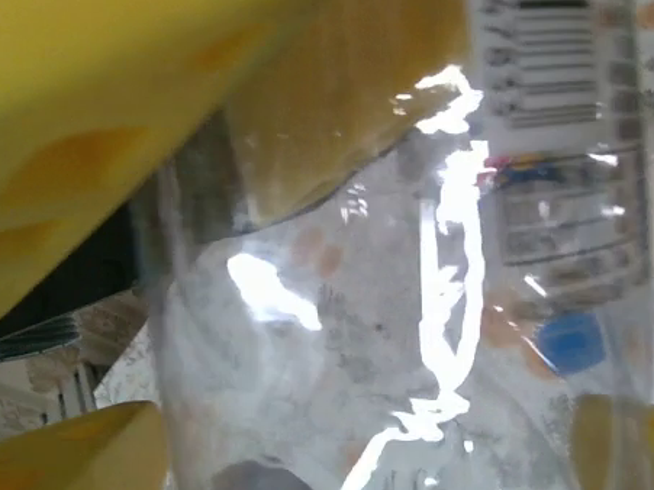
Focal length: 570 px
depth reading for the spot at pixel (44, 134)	33 millimetres
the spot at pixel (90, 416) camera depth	88 millimetres
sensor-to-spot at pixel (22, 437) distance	81 millimetres
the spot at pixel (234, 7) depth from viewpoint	33 millimetres
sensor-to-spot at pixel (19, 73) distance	29 millimetres
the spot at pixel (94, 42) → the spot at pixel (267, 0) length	10 millimetres
